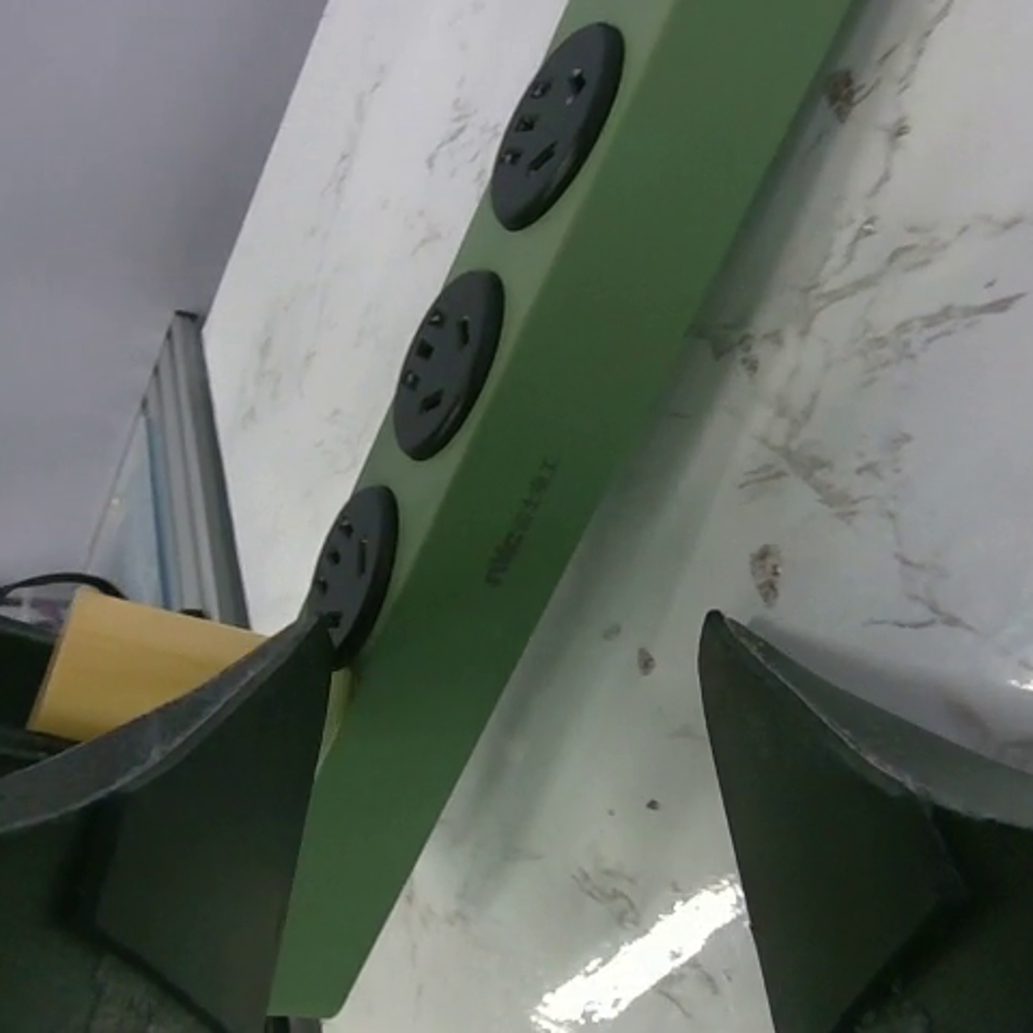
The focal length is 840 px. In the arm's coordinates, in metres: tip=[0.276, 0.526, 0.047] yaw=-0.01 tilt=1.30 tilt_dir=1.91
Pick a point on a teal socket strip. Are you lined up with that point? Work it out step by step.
Teal socket strip: pixel (607, 278)
Where the gripper would land if it went straight down: (530, 637)
Gap right in the picture ≈ 0.031 m
Gap up in the picture ≈ 0.054 m
Picture right, in the arm's axes = (cos(yaw), sin(yaw)) = (cos(-0.01), sin(-0.01)) = (1.000, -0.010)
Picture up, in the arm's axes = (-sin(yaw), cos(yaw)) = (0.010, 1.000)
Move = gap right × picture right + gap up × picture up = 0.031 × (1.000, -0.010) + 0.054 × (0.010, 1.000) = (0.032, 0.054) m
New position = tip + move = (0.276, 0.526) + (0.032, 0.054) = (0.308, 0.580) m
Distance to move = √(0.032² + 0.054²) = 0.063 m
Lined up (within 0.02 m)? 0.063 ≥ 0.02, so no
